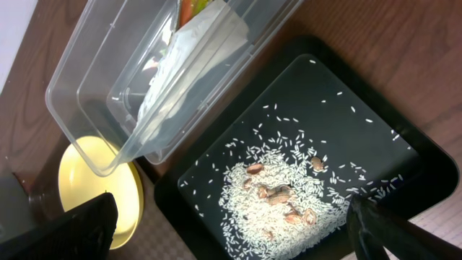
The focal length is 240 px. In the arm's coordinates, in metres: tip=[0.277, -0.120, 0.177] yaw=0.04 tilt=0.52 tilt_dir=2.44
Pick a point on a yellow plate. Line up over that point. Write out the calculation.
Yellow plate: pixel (82, 185)
Going straight down, the gripper lands at: (292, 147)
Gap right in the image ~ -0.358 m
Gap up in the image ~ -0.093 m
Image right, in the arm's axes = (cos(yaw), sin(yaw)) = (cos(0.04), sin(0.04)) = (0.999, 0.040)
Image up, in the arm's axes = (-sin(yaw), cos(yaw)) = (-0.040, 0.999)
Move = gap right * image right + gap up * image up = -0.358 * (0.999, 0.040) + (-0.093) * (-0.040, 0.999) = (-0.354, -0.107) m
Target = tip + move = (0.277, -0.120) + (-0.354, -0.107) = (-0.077, -0.227) m
Length of the move = sqrt((-0.354)**2 + (-0.107)**2) = 0.370 m
Lined up to begin with (within 0.02 m)? 0.370 >= 0.02, so no
